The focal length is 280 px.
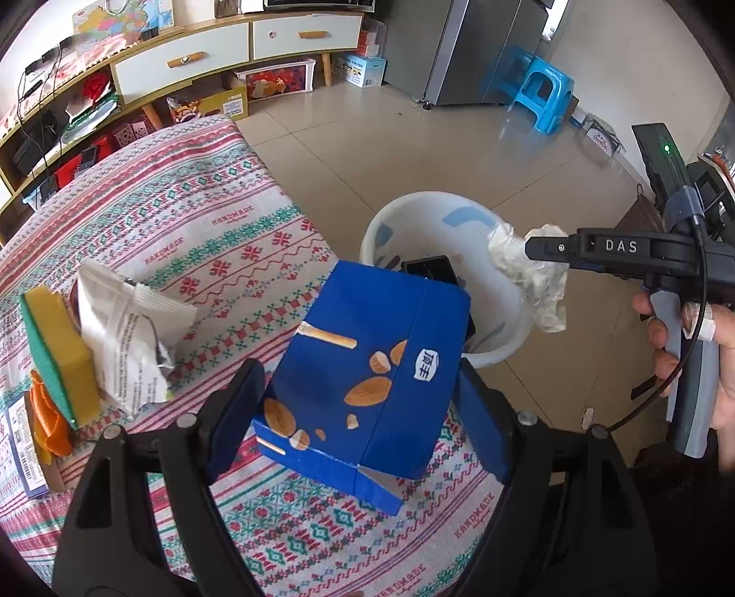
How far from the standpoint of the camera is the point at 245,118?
85.2cm

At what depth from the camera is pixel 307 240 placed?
0.230 meters

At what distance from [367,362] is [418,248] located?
283 mm

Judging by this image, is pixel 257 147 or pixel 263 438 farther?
pixel 257 147

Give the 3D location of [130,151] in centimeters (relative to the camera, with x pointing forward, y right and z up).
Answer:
(25.9, -30.7, 18.9)

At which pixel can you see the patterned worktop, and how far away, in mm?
(192, 220), 218 mm

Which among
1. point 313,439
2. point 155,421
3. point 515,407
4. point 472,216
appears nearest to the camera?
point 313,439

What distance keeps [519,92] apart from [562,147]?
444 mm

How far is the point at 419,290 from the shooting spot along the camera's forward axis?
0.128 meters

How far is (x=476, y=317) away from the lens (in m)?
0.360

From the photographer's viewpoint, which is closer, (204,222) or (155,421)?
(155,421)

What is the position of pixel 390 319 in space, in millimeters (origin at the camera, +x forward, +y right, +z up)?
(119, 15, -13)

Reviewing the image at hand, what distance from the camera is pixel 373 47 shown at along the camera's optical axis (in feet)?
3.137

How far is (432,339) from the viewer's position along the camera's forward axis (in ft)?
0.368

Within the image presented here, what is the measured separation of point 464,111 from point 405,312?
1.464 metres

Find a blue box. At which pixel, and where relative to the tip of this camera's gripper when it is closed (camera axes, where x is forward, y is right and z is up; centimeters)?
(367, 377), offset (-2.7, 0.5, 0.1)

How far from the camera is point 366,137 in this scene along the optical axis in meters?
0.857

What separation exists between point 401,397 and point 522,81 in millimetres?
2027

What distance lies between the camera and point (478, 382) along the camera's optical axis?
0.092 meters
